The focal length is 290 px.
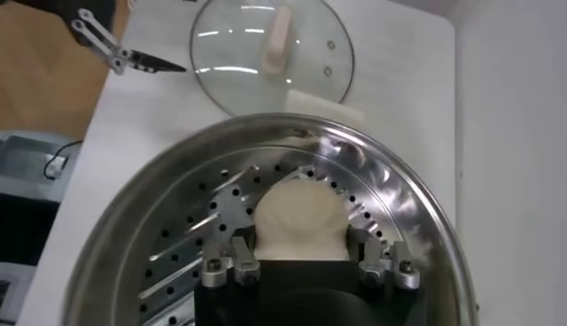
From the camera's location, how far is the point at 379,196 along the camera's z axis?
0.29 metres

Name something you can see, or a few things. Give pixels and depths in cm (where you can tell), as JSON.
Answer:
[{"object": "cream-white baozi", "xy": [298, 217]}, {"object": "tray", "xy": [204, 221], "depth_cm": 27.3}]

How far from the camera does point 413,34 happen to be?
55.6cm

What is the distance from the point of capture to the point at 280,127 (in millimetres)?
246

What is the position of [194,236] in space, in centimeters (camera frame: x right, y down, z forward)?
(-8.6, 6.7, 26.8)

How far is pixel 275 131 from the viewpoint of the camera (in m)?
0.26

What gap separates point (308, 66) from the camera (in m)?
0.49

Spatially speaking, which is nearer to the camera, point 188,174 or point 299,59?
point 188,174

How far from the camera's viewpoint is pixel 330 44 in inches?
20.19

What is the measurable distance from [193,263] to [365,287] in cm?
17.3

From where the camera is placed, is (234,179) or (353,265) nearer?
(353,265)

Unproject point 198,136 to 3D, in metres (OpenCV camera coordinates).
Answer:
(-0.067, -0.021, 0.221)

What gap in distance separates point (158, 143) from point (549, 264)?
1.747 ft

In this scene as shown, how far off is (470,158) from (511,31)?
0.21m

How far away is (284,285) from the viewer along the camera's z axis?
0.470 feet

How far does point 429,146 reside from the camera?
504 mm

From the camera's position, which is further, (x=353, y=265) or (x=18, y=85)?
(x=18, y=85)

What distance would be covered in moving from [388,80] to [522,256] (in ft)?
1.09
